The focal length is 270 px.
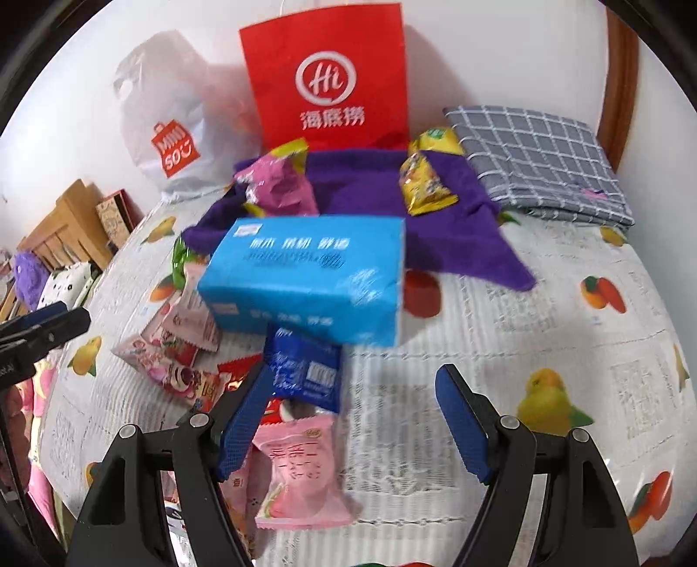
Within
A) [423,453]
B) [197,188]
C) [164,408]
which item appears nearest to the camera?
[423,453]

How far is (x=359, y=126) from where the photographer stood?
1.103ft

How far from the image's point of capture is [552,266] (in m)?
0.235

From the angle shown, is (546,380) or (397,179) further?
(397,179)

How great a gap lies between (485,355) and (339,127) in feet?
1.167

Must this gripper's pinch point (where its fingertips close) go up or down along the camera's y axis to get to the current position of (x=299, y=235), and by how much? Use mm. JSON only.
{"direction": "up", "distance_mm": 84}

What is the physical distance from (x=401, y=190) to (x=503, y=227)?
136 mm

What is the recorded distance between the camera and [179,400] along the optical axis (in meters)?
0.178

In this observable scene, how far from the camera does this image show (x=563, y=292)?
0.212m

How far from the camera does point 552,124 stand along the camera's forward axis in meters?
0.312

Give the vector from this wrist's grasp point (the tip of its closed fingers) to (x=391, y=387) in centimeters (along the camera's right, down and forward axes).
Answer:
(2.5, 2.7, 5.1)

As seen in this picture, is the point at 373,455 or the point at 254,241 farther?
the point at 254,241

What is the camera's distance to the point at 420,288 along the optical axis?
23.2 centimetres

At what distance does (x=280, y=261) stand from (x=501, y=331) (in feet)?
0.597

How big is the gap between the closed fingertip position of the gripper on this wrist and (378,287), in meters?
0.056

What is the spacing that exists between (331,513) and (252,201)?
306 mm

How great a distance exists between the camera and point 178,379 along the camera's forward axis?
0.555 ft

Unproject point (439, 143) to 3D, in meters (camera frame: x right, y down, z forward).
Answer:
(0.131, -0.236, 0.348)

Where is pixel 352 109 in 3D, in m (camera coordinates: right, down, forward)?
(-0.002, -0.267, 0.316)

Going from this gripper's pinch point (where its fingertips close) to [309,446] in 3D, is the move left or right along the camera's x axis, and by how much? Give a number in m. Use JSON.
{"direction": "left", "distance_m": 0.027}

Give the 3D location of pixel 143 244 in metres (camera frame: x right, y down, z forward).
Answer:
(-0.351, -0.088, 0.340)

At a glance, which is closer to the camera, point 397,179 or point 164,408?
point 164,408

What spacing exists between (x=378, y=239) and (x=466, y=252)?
0.292ft

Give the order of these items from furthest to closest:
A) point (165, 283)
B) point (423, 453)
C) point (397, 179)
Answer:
1. point (397, 179)
2. point (165, 283)
3. point (423, 453)

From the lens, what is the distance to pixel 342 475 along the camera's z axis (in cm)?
14.2

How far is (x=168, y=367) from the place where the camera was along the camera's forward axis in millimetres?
172

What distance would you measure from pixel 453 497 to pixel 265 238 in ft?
0.746
